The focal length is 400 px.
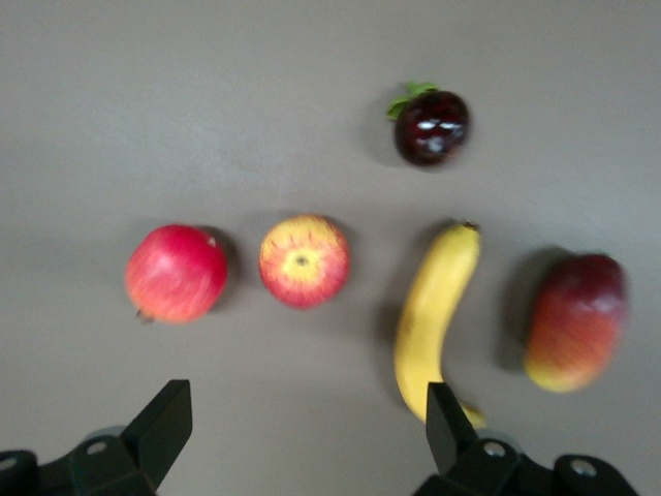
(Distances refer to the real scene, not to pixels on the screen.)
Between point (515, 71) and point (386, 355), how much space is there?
0.903 feet

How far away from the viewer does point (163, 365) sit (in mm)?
380

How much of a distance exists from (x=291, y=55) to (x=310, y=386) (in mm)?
299

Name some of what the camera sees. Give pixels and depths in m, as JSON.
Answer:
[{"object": "apple", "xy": [305, 261], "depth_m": 0.298}, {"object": "banana", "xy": [434, 321], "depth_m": 0.331}]

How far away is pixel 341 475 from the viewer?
0.395m

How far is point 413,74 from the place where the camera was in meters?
0.340

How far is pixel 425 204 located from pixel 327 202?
8.6 centimetres

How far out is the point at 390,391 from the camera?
38.2 cm

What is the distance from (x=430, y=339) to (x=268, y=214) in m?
0.177

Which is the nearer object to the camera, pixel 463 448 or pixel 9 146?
pixel 463 448

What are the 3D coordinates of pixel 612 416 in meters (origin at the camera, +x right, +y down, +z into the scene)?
(0.269, 0.158, 0.382)

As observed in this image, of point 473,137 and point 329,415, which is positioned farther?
point 329,415

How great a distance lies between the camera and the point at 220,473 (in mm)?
396

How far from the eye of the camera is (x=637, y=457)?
0.388 m

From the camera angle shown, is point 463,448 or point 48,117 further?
point 48,117

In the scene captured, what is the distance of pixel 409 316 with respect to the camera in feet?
1.100

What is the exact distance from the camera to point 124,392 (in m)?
0.384

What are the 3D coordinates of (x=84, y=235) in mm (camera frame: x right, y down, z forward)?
(-227, -16, 361)
